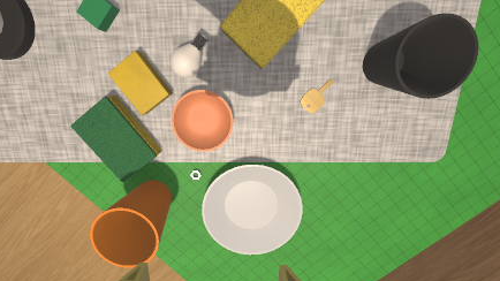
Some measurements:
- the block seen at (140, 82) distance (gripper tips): 11.0 inches
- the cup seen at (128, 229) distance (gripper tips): 11.0 inches
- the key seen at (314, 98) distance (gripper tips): 11.7 inches
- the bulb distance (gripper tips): 10.3 inches
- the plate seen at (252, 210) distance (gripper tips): 11.5 inches
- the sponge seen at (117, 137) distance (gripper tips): 11.0 inches
